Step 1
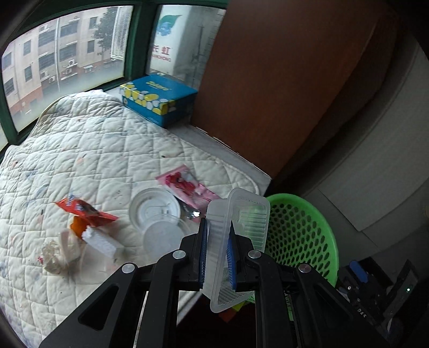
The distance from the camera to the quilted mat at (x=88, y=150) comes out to 12.9 inches.
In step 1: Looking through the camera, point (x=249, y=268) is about 2.8 inches away.
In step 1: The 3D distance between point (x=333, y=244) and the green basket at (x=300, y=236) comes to 4.0 inches.
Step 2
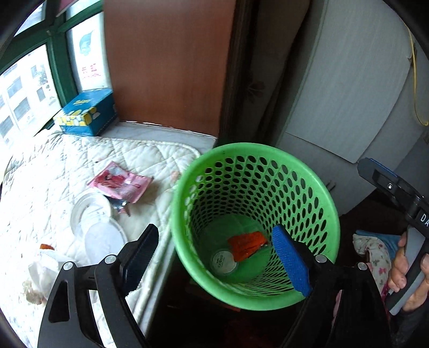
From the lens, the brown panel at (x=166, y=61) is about 9.9 inches away.
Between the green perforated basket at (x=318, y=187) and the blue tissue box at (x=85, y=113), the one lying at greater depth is the blue tissue box.
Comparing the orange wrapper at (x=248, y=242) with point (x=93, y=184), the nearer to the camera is point (x=93, y=184).
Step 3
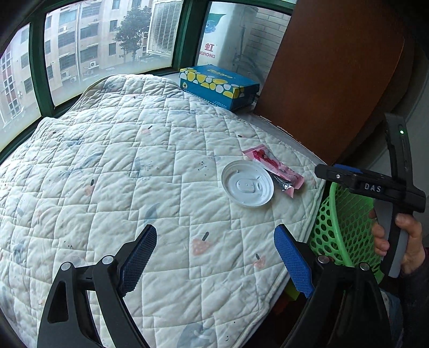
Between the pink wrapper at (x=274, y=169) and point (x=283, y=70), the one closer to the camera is the pink wrapper at (x=274, y=169).
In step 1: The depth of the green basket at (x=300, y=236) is 15.3 inches.
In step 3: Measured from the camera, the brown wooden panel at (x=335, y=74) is 10.1 inches away.
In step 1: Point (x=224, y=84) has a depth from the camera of 13.7 inches.
